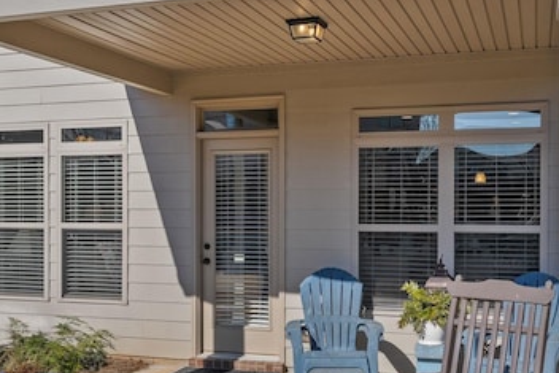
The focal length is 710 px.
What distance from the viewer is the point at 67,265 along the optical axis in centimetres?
666

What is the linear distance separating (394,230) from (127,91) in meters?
2.70

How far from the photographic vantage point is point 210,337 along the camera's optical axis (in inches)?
249

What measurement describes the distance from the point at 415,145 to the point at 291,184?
1.09 metres

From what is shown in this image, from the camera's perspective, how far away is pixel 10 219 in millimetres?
6804

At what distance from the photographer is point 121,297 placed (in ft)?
21.3

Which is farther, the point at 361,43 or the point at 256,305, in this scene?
the point at 256,305

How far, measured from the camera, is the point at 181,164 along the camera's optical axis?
6.31 meters

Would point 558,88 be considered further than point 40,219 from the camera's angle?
No

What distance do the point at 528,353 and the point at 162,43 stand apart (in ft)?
10.9

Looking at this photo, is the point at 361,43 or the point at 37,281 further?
the point at 37,281

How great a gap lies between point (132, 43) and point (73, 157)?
6.13ft

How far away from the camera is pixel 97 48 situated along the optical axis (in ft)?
17.2

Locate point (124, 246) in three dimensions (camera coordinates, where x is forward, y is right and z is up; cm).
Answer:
(645, -141, -55)

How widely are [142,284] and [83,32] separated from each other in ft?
8.29

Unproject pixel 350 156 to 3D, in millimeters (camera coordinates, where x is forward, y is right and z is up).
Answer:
(5900, 589, 250)

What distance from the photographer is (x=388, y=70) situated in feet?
19.0

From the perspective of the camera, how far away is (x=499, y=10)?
4.27 meters

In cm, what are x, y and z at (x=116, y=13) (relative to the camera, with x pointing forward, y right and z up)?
(430, -99, 105)

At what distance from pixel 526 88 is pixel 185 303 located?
11.1 feet

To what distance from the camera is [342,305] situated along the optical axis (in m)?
5.50
